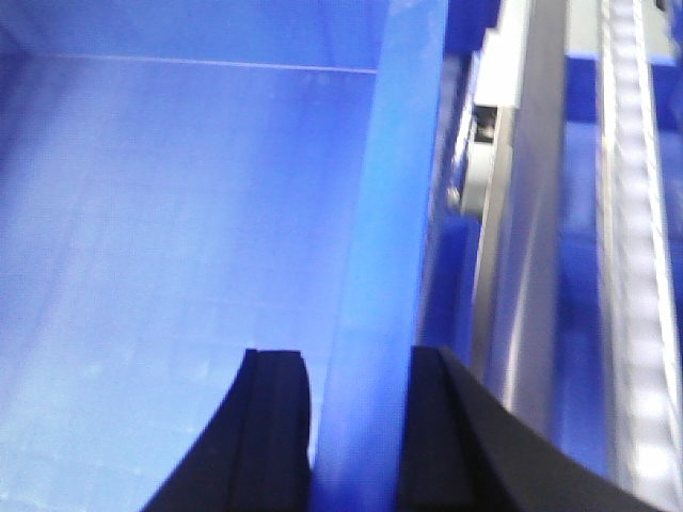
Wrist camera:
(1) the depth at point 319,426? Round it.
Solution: The depth of point 319,426 is 10 cm.
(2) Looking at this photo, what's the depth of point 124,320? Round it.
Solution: The estimated depth of point 124,320 from the camera is 28 cm.
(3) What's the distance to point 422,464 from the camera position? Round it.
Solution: The estimated depth of point 422,464 from the camera is 8 cm.
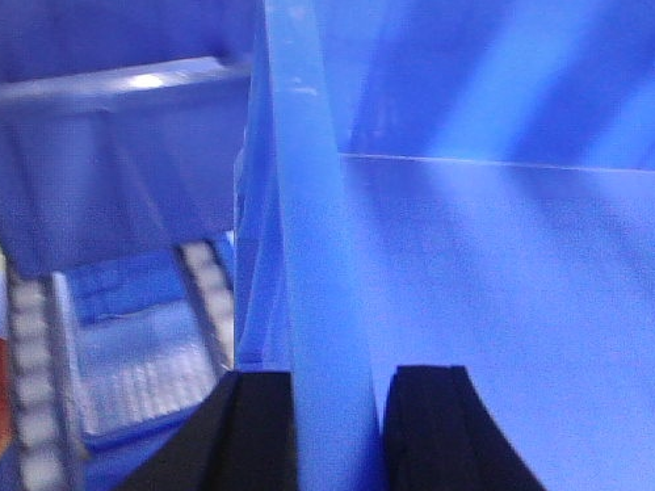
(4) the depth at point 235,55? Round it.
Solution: The depth of point 235,55 is 82 cm.
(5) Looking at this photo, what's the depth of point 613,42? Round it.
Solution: The estimated depth of point 613,42 from the camera is 36 cm.
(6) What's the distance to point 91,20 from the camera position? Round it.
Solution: The estimated depth of point 91,20 from the camera is 81 cm.
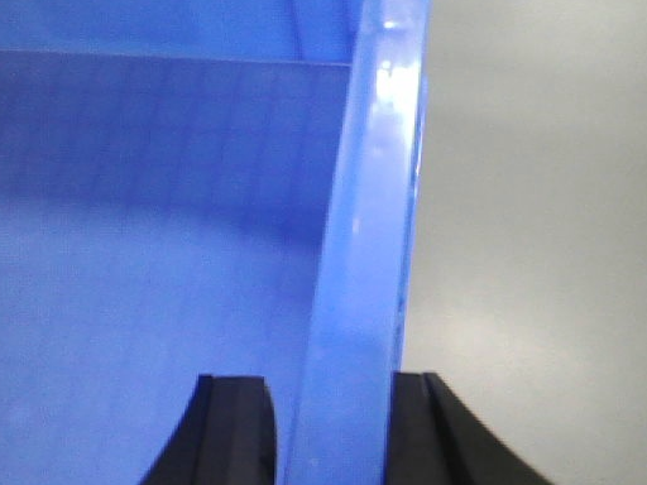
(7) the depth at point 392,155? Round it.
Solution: The depth of point 392,155 is 15 cm.
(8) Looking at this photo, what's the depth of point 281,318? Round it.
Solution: The estimated depth of point 281,318 from the camera is 28 cm.
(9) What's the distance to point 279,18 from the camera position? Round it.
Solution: The estimated depth of point 279,18 from the camera is 31 cm.
